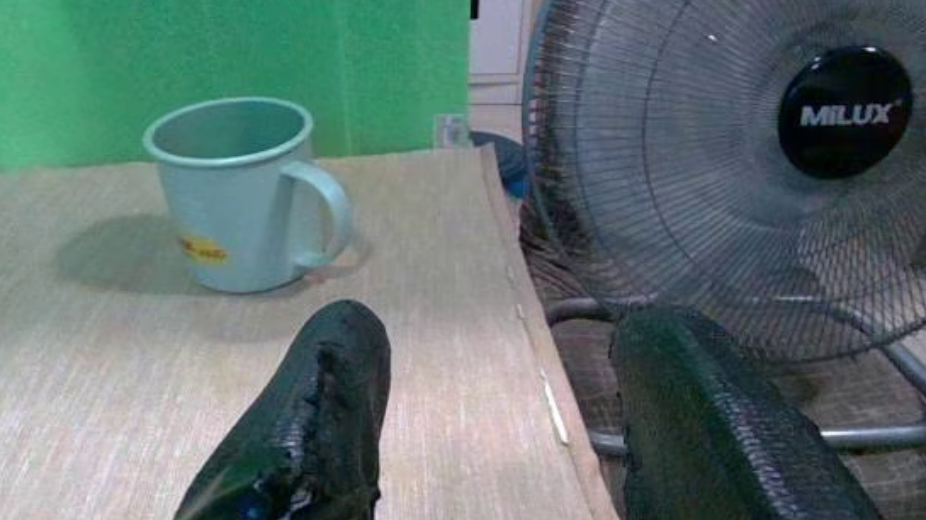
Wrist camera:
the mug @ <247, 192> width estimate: 0.08 m
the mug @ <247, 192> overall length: 0.11 m
